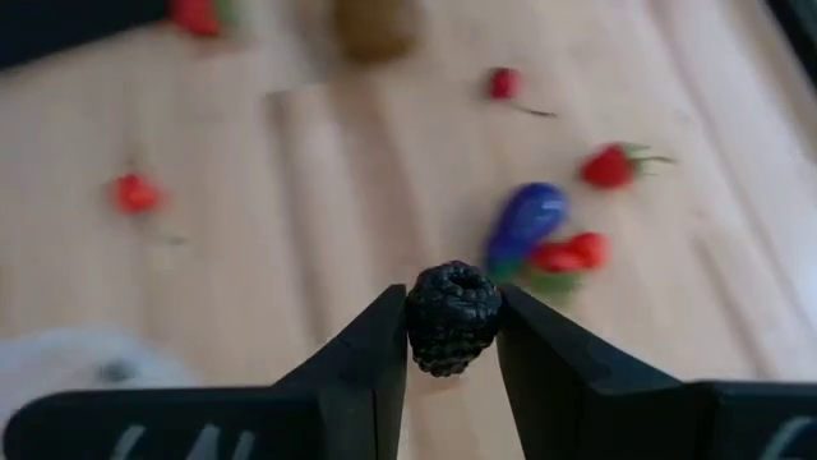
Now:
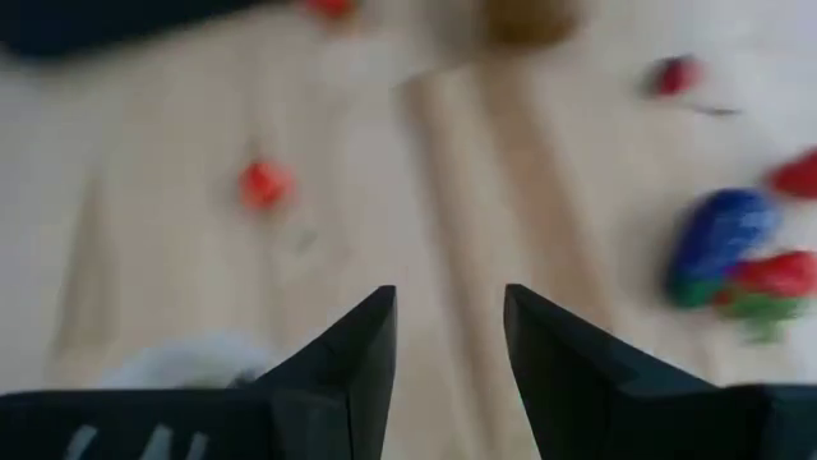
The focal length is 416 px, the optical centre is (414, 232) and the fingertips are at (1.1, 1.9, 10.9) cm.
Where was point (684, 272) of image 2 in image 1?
[495, 255]
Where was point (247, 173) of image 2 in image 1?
[120, 183]
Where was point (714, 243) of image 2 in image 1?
[521, 228]
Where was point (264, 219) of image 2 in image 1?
[138, 224]
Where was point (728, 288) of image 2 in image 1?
[528, 266]
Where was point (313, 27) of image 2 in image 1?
[187, 47]
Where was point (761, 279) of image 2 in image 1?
[550, 258]
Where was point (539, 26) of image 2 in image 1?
[384, 42]
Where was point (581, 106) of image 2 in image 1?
[424, 111]
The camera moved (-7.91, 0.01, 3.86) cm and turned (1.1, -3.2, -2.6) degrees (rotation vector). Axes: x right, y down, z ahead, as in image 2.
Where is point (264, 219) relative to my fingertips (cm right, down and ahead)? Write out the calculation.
Same point in image 1: (138, 224)
Lens distortion: small
Without the rotation = (138, 224) rotated by (-1.1, 3.2, 2.6) degrees = (171, 221)
Shift in x = 171 - 264 = -93 px
Pixels from centre = 171 - 414 = -243 px
Depth = (focal length * move right - pixels from centre * move ahead) / shift = (416 * (-7.91) - (-243) * 3.86) / (-93) = (-3290.56 - (-937.98)) / (-93) = -2352.58 / (-93) = 25.3 cm
Right of the camera = (x - centre x) * depth / focal length = (264 - 414) * 25.3 / 416 = -9.1 cm
Down from the camera = (y - centre y) * depth / focal length = (219 - 232) * 25.3 / 416 = -0.8 cm
Offset = (right, down, depth) - fingertips = (-9.1, -0.8, 25.3) - (1.1, 1.9, 10.9) = (-10.2, -2.7, 14.4) cm
Between the fingers? no
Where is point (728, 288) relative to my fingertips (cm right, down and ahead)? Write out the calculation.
Same point in image 1: (528, 266)
Lens distortion: small
Without the rotation = (528, 266) rotated by (-1.1, 3.2, 2.6) degrees = (552, 280)
Shift in x = 552 - 728 = -176 px
Pixels from centre = 552 - 414 = 138 px
Depth = (focal length * move right - pixels from centre * move ahead) / shift = (416 * (-7.91) - 138 * 3.86) / (-176) = (-3290.56 - 532.68) / (-176) = -3823.24 / (-176) = 21.7 cm
Right of the camera ~ 16.6 cm
Down from the camera ~ 3.0 cm
Offset = (right, down, depth) - fingertips = (16.6, 3.0, 21.7) - (1.1, 1.9, 10.9) = (15.5, 1.1, 10.8) cm
Between the fingers? no
